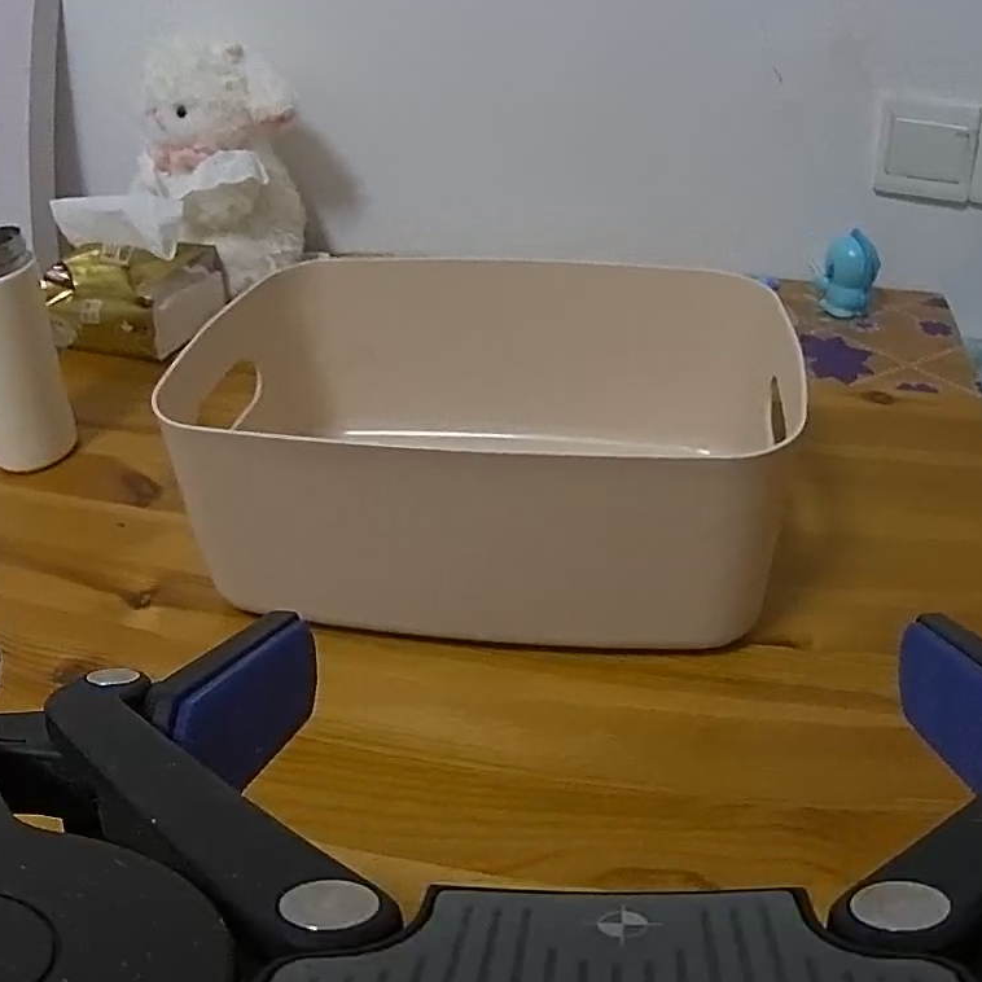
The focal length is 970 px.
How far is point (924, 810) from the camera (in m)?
0.369
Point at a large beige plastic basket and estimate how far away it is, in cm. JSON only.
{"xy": [494, 452], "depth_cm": 37.8}
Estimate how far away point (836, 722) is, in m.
0.417
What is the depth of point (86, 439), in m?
0.602
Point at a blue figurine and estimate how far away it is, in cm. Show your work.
Location: (846, 277)
Edge pixels: (833, 316), (861, 231)
Size in pixels = √((861 − 833)² + (316 − 231)²) = 89 px
Physical size ≈ 7.6 cm
Distance from the camera = focal length × physical size ÷ size in pixels = 970 × 7.6 ÷ 89 = 82.8 cm
